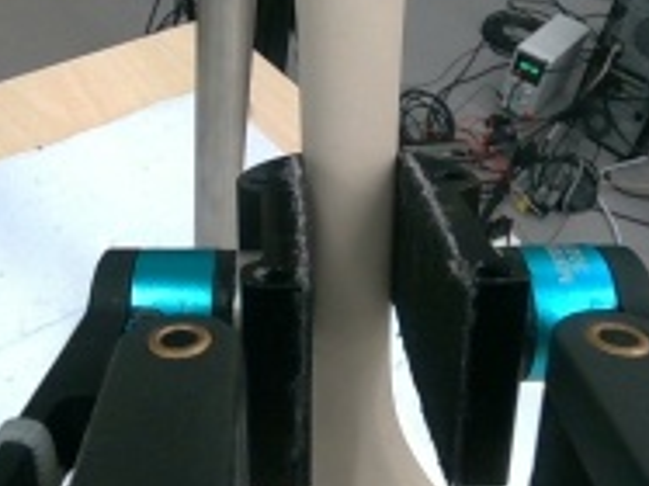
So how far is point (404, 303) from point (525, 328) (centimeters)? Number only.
2.3
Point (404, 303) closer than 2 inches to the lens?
No
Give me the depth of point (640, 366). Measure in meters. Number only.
0.067
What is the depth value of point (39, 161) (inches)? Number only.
18.2
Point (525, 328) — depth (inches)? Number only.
3.1
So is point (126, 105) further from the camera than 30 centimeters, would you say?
Yes
